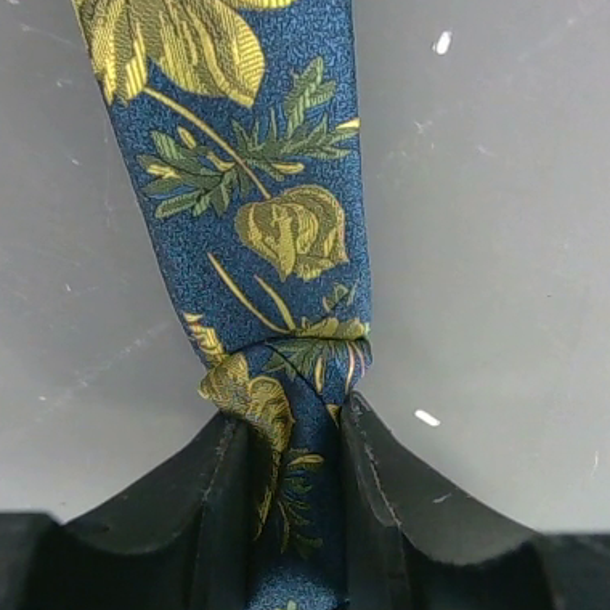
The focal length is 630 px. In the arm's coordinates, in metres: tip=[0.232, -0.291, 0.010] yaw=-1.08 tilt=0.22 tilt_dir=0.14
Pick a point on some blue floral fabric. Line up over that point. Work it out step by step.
Blue floral fabric: pixel (217, 37)
Spot straight below the gripper: (296, 404)
Error right in the picture: about -0.011 m
Error up in the picture: about 0.086 m
Picture right, in the arm's axes = (cos(yaw), sin(yaw)) = (cos(-1.08), sin(-1.08)) = (0.471, -0.882)
Picture up, in the arm's axes = (-sin(yaw), cos(yaw)) = (0.882, 0.471)
Move = error right * picture right + error up * picture up = -0.011 * (0.471, -0.882) + 0.086 * (0.882, 0.471) = (0.071, 0.050) m
Target = tip + move = (0.232, -0.291) + (0.071, 0.050) = (0.303, -0.241) m
Length of the move = sqrt(0.071^2 + 0.050^2) = 0.087 m
Already lined up (within 0.02 m)? 0.087 >= 0.02, so no
